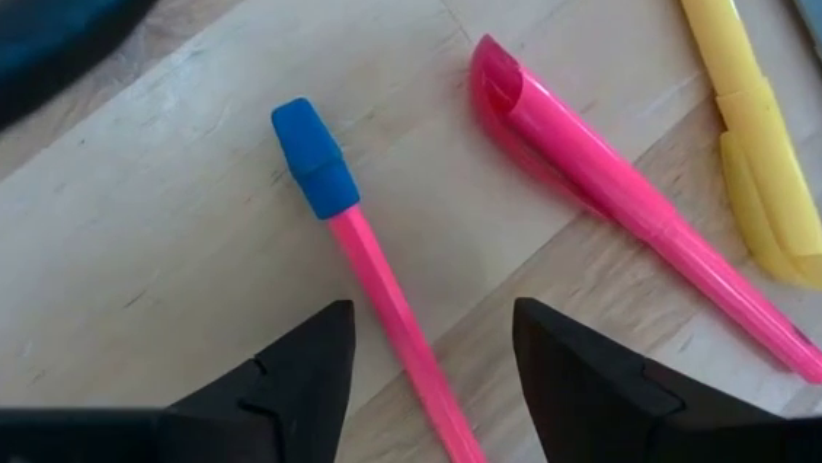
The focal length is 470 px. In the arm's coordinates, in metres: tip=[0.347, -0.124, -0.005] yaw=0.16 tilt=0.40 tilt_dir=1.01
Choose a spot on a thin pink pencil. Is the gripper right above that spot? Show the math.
Thin pink pencil: at (390, 302)
Spot straight below the gripper: (431, 319)
Error right in the image ≈ -0.011 m
Error up in the image ≈ 0.006 m
Image right, in the arm's axes = (cos(yaw), sin(yaw)) = (cos(0.16), sin(0.16)) = (0.987, 0.159)
Image up, in the arm's axes = (-sin(yaw), cos(yaw)) = (-0.159, 0.987)
Move = error right · image right + error up · image up = -0.011 · (0.987, 0.159) + 0.006 · (-0.159, 0.987) = (-0.012, 0.004) m
Target = tip + move = (0.347, -0.124) + (-0.012, 0.004) = (0.335, -0.120) m
Distance to move = √((-0.012)² + 0.004²) = 0.013 m
Lined up (within 0.02 m)? 0.013 < 0.02, so yes
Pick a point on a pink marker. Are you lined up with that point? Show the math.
Pink marker: at (637, 214)
Spot straight below the gripper: (431, 319)
Error right in the image ≈ 0.051 m
Error up in the image ≈ 0.025 m
Image right, in the arm's axes = (cos(yaw), sin(yaw)) = (cos(0.16), sin(0.16)) = (0.987, 0.159)
Image up, in the arm's axes = (-sin(yaw), cos(yaw)) = (-0.159, 0.987)
Move = error right · image right + error up · image up = 0.051 · (0.987, 0.159) + 0.025 · (-0.159, 0.987) = (0.046, 0.033) m
Target = tip + move = (0.347, -0.124) + (0.046, 0.033) = (0.393, -0.091) m
Distance to move = √(0.046² + 0.033²) = 0.057 m
Lined up (within 0.02 m)? 0.057 ≥ 0.02, so no
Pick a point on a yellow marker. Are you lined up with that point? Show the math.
Yellow marker: at (754, 136)
Spot straight below the gripper: (431, 319)
Error right in the image ≈ 0.084 m
Error up in the image ≈ 0.045 m
Image right, in the arm's axes = (cos(yaw), sin(yaw)) = (cos(0.16), sin(0.16)) = (0.987, 0.159)
Image up, in the arm's axes = (-sin(yaw), cos(yaw)) = (-0.159, 0.987)
Move = error right · image right + error up · image up = 0.084 · (0.987, 0.159) + 0.045 · (-0.159, 0.987) = (0.076, 0.058) m
Target = tip + move = (0.347, -0.124) + (0.076, 0.058) = (0.423, -0.066) m
Distance to move = √(0.076² + 0.058²) = 0.096 m
Lined up (within 0.02 m)? 0.096 ≥ 0.02, so no
